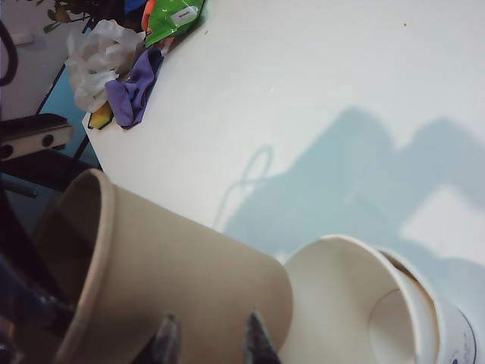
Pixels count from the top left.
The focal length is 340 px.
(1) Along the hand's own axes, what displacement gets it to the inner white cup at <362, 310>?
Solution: 2.8in right, then 3.1in down, then 2.5in forward
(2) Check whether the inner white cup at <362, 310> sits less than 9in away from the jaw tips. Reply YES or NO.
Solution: YES
